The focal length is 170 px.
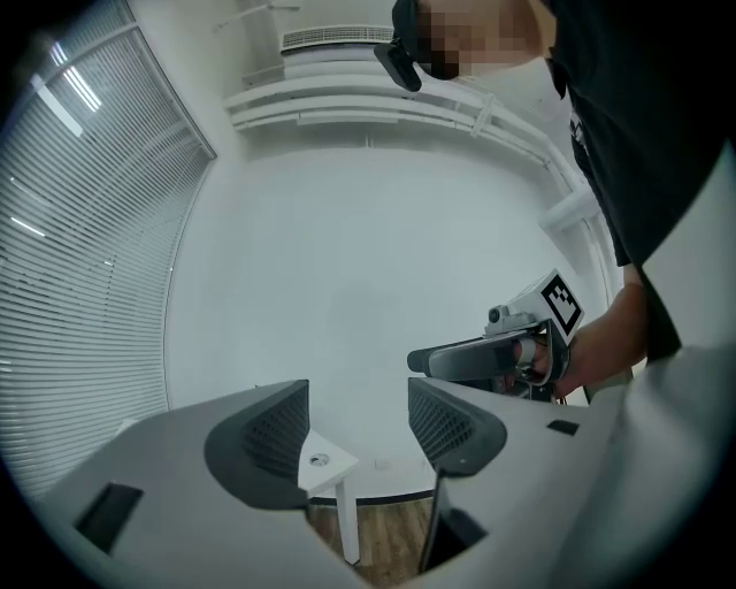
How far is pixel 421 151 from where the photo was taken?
4.307 ft

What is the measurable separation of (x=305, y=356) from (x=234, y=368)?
1.602 feet

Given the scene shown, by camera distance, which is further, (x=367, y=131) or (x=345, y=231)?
(x=367, y=131)

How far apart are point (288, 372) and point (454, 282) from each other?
3.775 ft

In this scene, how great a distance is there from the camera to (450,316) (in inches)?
39.12

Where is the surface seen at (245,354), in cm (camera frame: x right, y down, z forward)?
(-73.7, 37.3, 89.2)

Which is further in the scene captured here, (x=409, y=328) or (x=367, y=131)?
(x=367, y=131)

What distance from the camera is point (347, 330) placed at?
0.953 metres

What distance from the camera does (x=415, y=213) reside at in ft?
3.759

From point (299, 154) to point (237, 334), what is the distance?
5.081 feet

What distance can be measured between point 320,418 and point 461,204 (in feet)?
5.827

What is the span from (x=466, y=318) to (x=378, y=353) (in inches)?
23.14

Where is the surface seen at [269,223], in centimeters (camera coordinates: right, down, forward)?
(-68.9, -49.3, 108.3)

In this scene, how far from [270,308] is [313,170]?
1.126m

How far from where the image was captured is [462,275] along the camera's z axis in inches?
41.73

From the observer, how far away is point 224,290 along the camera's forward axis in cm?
95.8

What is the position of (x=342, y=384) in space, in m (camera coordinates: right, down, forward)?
(-0.139, 0.504, 0.884)

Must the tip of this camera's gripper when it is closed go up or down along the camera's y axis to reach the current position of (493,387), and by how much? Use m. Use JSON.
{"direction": "down", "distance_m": 0.049}

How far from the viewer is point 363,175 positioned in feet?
3.954

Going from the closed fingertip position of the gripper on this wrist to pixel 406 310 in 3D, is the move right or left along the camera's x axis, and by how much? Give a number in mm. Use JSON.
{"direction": "right", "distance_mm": 221}

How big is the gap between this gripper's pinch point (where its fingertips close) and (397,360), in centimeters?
89.2

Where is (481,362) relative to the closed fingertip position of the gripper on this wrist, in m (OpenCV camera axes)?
(0.091, 0.007, 0.019)

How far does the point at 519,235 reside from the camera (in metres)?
1.165

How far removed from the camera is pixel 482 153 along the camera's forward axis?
1380 millimetres

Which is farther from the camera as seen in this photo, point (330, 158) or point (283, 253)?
point (330, 158)
